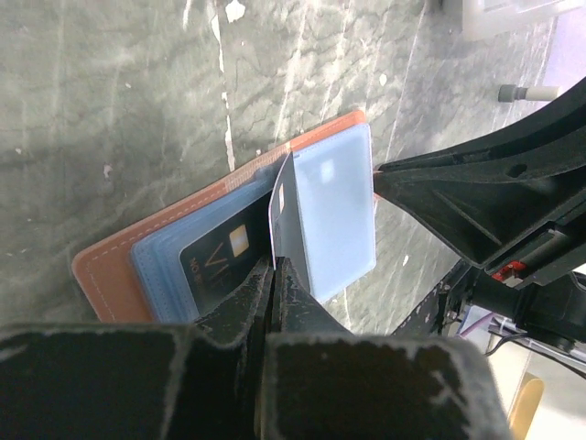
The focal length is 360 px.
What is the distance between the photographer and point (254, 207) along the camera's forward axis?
0.149m

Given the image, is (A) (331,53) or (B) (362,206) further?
(B) (362,206)

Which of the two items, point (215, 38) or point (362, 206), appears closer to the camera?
point (215, 38)

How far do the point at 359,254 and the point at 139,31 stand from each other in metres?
0.162

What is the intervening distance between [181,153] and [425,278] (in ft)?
0.996

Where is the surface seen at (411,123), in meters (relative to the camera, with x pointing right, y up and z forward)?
(0.084, 0.070, 0.253)

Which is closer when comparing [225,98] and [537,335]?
[225,98]

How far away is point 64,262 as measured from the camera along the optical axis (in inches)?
4.27

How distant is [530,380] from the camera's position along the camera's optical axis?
32.98 inches

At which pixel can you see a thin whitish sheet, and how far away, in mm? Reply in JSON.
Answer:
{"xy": [279, 207], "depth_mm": 157}

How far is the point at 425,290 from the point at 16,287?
35.2cm

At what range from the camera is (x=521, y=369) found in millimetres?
807

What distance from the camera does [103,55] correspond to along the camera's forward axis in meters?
0.102

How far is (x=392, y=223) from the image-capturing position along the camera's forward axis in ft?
0.895

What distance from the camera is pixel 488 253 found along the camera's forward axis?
0.663ft

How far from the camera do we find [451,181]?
7.67 inches

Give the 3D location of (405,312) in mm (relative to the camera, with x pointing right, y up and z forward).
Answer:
(109, -86, 345)

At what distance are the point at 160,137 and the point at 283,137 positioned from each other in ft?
0.195
